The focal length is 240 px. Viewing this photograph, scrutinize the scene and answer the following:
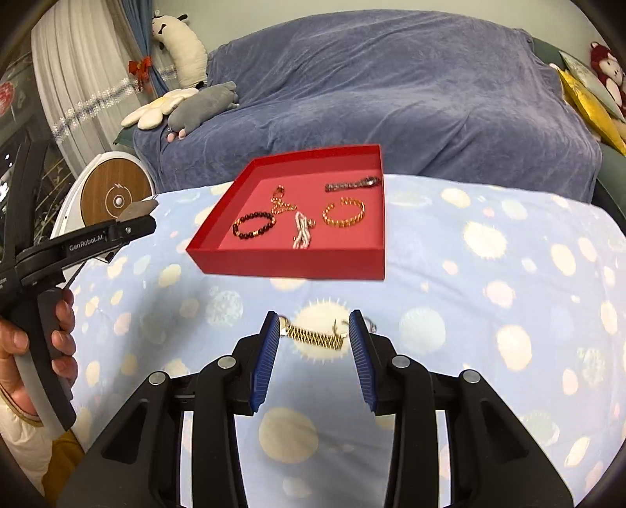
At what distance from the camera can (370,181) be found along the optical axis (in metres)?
0.359

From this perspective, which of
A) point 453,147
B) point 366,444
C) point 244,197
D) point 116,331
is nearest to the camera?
point 366,444

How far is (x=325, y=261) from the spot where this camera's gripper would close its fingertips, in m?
0.113

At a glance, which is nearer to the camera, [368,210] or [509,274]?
[509,274]

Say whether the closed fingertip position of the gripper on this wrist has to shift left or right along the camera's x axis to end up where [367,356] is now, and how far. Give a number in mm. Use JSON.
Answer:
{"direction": "right", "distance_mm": 19}

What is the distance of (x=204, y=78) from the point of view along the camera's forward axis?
1.276 metres

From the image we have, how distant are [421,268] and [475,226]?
0.114 meters

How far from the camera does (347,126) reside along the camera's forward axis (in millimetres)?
714

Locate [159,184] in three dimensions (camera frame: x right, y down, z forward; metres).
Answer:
(-0.853, -0.386, 1.096)

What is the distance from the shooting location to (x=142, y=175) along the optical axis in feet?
3.300

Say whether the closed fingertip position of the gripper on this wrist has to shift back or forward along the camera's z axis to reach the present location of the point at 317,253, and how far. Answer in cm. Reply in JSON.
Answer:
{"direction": "forward", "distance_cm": 10.1}

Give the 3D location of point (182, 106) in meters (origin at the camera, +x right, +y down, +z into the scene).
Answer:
(-0.680, -0.769, 0.942)

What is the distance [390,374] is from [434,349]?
0.488ft

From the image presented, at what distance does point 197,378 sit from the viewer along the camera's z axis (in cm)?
6.6

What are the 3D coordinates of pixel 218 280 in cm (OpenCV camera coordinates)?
(-12.5, 3.5, 29.8)

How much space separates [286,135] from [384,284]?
2.423ft

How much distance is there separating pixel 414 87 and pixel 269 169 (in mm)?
809

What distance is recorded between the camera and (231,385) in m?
0.067

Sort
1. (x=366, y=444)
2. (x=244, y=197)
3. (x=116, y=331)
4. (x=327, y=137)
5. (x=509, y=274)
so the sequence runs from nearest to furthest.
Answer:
(x=366, y=444)
(x=509, y=274)
(x=116, y=331)
(x=244, y=197)
(x=327, y=137)

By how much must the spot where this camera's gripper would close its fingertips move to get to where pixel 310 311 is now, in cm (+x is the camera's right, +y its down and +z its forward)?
(-0.4, 2.2, 11.3)

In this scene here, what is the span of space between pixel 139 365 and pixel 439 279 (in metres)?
0.376

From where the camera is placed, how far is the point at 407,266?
25.2 cm

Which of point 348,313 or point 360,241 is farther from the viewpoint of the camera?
point 360,241

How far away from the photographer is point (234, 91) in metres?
1.152

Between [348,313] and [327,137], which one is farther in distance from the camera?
[327,137]

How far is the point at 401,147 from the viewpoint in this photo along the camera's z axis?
687mm

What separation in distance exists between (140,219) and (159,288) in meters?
0.183
